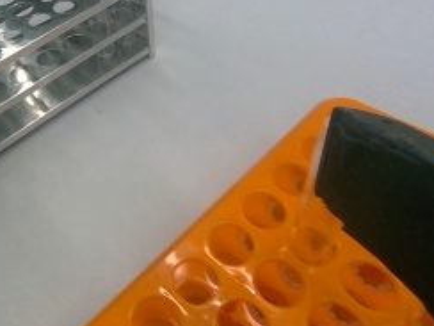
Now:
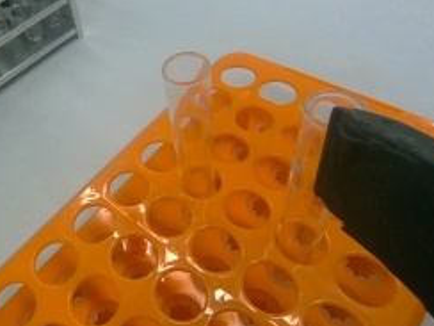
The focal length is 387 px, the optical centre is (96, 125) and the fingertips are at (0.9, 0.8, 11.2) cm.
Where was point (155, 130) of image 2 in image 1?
[257, 179]
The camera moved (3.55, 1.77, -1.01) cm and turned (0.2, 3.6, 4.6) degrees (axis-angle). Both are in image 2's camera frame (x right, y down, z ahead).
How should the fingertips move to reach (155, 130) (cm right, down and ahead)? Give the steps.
Match in image 1: (257, 179)
Lens distortion: small
Corrected for the turn = (257, 179) rotated by (-0.2, -3.6, -4.6) degrees = (233, 167)
Parallax in x = 233 - 155 = 78 px
Pixels from centre = 233 - 96 = 137 px
Depth = (focal length · move right - pixels from centre · move ahead) / parallax = (387 · 3.55 - 137 · (-1.01)) / 78 = (1373.85 - (-138.37)) / 78 = 1512.22 / 78 = 19.4 cm
Right of the camera = (x - centre x) · depth / focal length = (155 - 96) · 19.4 / 387 = 3.0 cm
Down from the camera = (y - centre y) · depth / focal length = (130 - 125) · 19.4 / 387 = 0.3 cm
From the fingertips = (right, down, depth) - fingertips = (3.0, 0.3, 19.4) - (0.9, 0.8, 11.2) = (2.1, -0.5, 8.2) cm
Between the fingers? no
